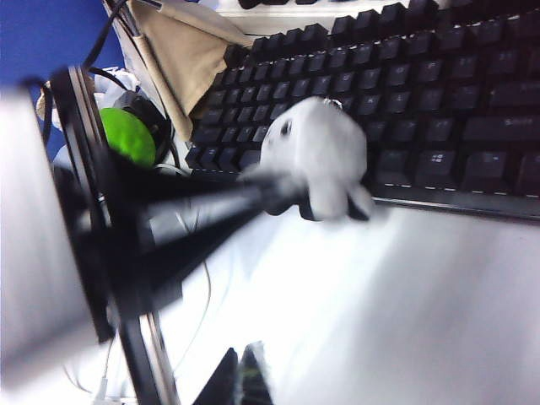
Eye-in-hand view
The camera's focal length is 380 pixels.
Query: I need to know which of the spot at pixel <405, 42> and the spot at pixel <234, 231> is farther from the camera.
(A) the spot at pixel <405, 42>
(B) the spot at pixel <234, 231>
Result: A
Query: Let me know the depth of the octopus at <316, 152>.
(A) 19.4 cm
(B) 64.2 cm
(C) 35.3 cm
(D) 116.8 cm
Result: A
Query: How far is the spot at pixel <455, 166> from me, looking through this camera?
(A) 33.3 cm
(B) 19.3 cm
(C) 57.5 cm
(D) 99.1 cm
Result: B
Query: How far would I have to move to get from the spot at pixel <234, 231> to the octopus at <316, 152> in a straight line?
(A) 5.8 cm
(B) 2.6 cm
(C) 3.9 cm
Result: A
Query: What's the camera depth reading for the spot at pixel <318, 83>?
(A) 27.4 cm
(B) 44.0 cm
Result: A
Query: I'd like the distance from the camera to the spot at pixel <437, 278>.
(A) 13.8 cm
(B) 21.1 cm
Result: B
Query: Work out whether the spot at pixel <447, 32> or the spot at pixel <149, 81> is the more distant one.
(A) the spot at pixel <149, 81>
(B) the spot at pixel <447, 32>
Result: A
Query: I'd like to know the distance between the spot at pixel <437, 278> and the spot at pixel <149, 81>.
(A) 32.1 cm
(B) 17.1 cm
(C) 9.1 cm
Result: A
